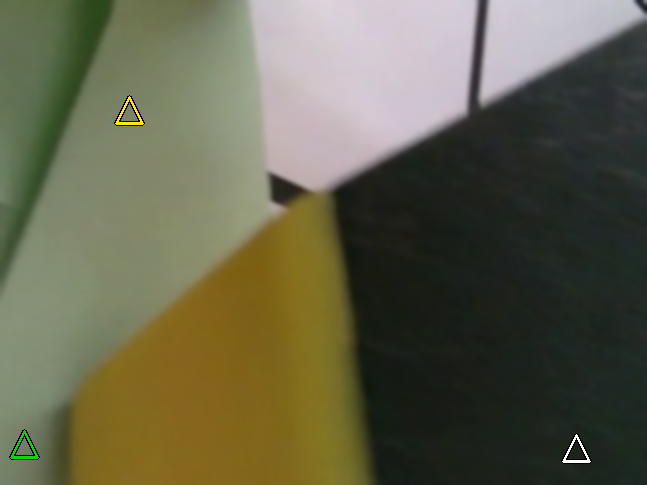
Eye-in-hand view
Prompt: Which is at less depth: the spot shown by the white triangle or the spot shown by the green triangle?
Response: The spot shown by the white triangle

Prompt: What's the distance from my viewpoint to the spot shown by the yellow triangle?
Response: 82 mm

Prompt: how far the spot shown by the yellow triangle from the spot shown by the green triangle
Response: 39 mm

